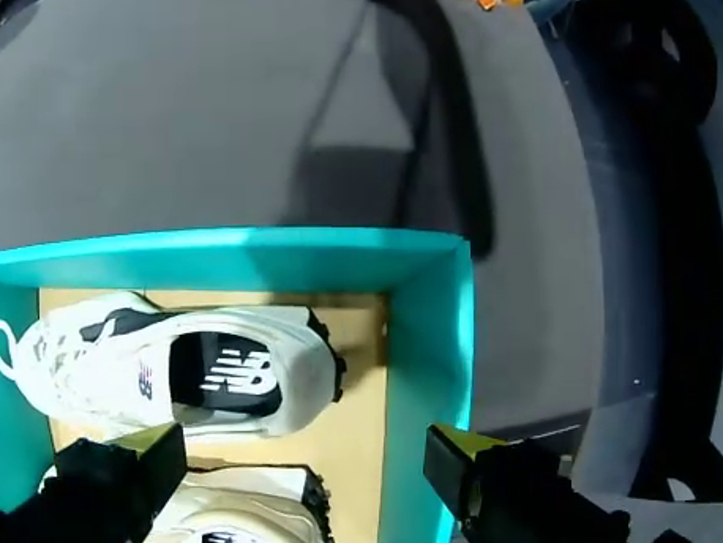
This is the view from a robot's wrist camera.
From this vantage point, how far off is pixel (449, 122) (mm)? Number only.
319
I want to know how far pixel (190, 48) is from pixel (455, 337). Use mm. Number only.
399
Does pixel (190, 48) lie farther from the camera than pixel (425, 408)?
yes
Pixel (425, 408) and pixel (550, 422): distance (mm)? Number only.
231
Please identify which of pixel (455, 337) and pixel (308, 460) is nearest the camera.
pixel (455, 337)
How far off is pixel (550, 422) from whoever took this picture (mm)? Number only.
306
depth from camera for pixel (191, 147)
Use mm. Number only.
276
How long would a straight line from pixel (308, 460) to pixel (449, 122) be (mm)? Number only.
354
